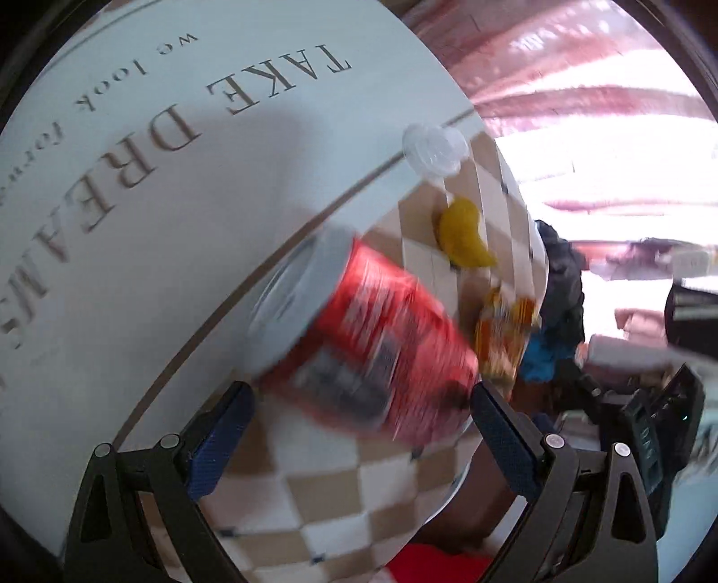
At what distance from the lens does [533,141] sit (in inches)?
23.23

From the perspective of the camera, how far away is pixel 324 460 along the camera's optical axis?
0.146 metres

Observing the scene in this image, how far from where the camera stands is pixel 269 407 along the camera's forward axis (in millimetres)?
129

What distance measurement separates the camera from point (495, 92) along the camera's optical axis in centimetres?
50.9

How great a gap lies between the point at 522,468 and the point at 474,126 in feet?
0.949

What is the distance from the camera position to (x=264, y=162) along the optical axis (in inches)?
4.85

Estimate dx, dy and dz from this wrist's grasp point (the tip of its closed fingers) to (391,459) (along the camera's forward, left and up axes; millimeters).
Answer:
(42, -22, -76)

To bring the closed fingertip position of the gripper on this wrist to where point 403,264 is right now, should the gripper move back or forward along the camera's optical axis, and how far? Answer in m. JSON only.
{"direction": "forward", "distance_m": 0.043}

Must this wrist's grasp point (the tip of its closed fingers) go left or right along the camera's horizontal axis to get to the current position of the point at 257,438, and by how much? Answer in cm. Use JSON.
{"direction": "left", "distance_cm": 5.4}

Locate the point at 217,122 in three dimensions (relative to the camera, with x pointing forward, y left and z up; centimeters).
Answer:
(10.6, 7.5, 9.5)

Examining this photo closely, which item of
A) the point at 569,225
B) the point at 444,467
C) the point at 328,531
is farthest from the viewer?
the point at 569,225

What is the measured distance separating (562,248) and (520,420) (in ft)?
3.649

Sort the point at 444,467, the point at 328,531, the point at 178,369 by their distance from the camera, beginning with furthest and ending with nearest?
1. the point at 444,467
2. the point at 328,531
3. the point at 178,369

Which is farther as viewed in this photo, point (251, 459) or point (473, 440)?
point (473, 440)

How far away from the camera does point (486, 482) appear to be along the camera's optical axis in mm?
1118

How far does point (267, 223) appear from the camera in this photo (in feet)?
0.416

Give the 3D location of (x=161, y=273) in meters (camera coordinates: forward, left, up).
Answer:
(0.100, 0.089, 0.014)

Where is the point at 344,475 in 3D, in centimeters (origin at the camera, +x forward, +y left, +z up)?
(15.4, 1.0, -11.1)

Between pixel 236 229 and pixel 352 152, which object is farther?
pixel 352 152

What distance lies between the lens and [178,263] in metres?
0.104

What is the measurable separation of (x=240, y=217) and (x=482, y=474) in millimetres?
1457

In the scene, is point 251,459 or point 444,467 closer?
point 251,459

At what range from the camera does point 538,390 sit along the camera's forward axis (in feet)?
4.432

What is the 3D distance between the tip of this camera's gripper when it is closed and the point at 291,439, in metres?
0.055

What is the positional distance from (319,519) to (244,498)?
2.27 inches

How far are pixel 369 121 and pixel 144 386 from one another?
0.201 meters

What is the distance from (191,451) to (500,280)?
10.48 inches
